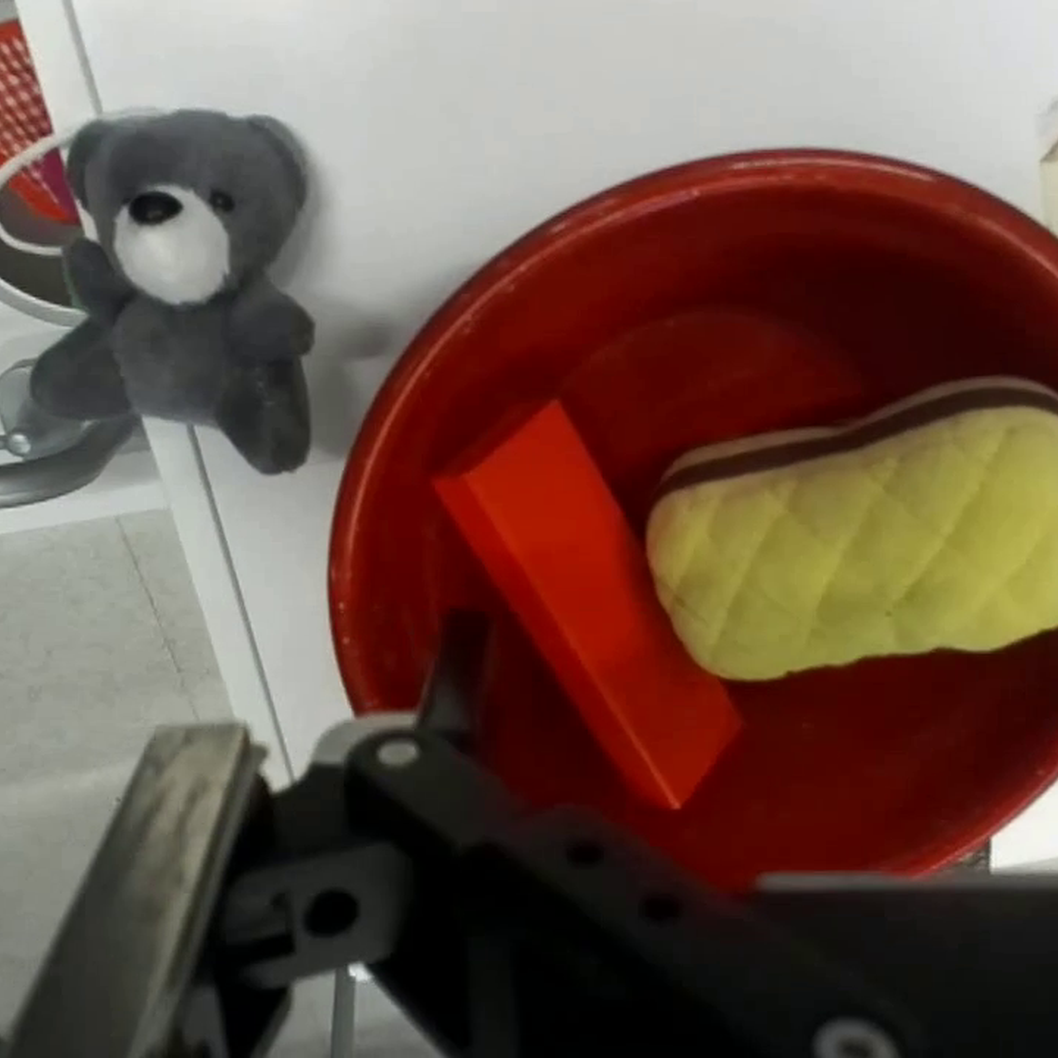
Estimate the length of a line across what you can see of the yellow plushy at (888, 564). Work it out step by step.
True span ≈ 4.5 cm
Opposite edges: (852, 423), (911, 653)
Span in the image = √((911 - 852)² + (653 - 423)²) = 237 px
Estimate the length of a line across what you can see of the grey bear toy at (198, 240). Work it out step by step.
True span ≈ 5.6 cm
Opposite edges: (169, 418), (220, 113)
Span in the image = √((220 - 169)² + (418 - 113)²) = 309 px
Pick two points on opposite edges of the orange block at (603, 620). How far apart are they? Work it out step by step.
True span ≈ 8.8 cm
Opposite edges: (490, 436), (701, 777)
Span in the image = √((701 - 490)² + (777 - 436)²) = 401 px
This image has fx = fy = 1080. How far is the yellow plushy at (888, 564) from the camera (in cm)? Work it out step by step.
Distance from the camera = focal length × true span / span in the image = 1080 × 4.5 / 237 = 20.5 cm
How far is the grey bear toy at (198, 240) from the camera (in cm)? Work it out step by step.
Distance from the camera = focal length × true span / span in the image = 1080 × 5.6 / 309 = 19.6 cm
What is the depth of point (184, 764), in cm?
10.9
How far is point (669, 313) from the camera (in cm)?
23.2
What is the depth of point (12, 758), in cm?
127.4
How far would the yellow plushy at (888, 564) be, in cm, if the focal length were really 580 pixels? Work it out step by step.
Distance from the camera = focal length × true span / span in the image = 580 × 4.5 / 237 = 11.0 cm
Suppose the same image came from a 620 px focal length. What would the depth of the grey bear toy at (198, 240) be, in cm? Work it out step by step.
Distance from the camera = focal length × true span / span in the image = 620 × 5.6 / 309 = 11.2 cm
